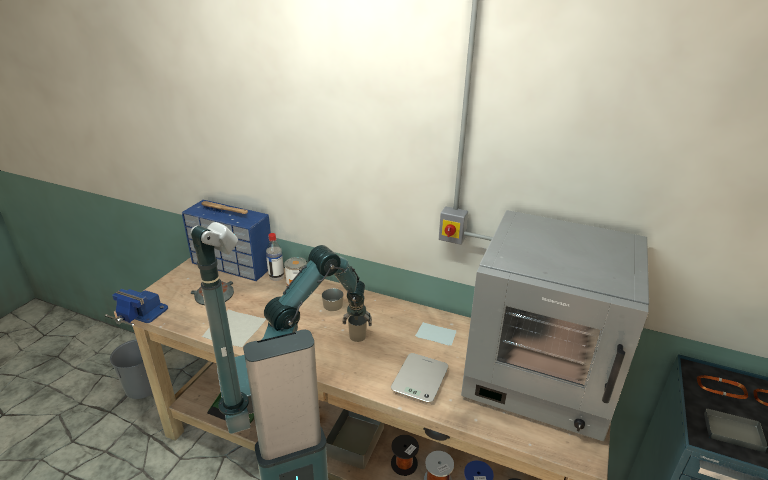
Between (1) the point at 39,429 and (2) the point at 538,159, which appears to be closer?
(2) the point at 538,159

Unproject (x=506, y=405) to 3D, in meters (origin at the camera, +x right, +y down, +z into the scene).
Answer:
(0.436, 0.589, 1.840)

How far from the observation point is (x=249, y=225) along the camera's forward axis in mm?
2424

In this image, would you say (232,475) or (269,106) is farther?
(232,475)

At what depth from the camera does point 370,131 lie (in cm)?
209.8

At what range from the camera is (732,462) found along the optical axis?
1611mm

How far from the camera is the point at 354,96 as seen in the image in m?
2.054

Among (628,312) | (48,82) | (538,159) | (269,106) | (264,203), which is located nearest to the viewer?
(628,312)

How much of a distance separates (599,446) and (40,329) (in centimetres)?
357.3

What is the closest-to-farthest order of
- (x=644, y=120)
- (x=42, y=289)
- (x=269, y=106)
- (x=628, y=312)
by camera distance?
(x=628, y=312) → (x=644, y=120) → (x=269, y=106) → (x=42, y=289)

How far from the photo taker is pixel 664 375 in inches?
81.96

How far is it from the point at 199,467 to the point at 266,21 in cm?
217.3

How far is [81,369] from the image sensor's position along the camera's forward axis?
10.609 feet

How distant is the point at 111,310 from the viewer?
351.4 centimetres

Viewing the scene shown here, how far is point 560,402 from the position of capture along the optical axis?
1.725 meters

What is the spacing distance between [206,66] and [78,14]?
731 millimetres

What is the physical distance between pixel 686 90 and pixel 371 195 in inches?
47.67

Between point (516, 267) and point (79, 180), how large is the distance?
8.567 ft

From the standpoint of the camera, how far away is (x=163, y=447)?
2.747 metres

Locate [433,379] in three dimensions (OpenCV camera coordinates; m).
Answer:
(0.189, 0.534, 1.977)

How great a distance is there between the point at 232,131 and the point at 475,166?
114.2 centimetres

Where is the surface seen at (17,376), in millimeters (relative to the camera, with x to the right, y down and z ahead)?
(-2252, 839, 3175)

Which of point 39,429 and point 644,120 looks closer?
point 644,120
